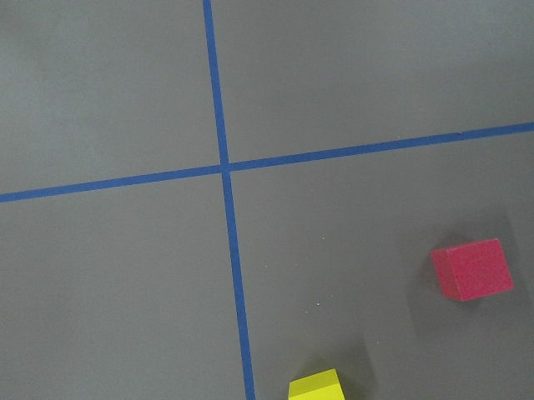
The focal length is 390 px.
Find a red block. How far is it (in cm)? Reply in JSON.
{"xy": [471, 270], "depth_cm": 36.6}
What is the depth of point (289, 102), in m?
0.455
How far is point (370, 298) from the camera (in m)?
0.418
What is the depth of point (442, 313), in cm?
41.0
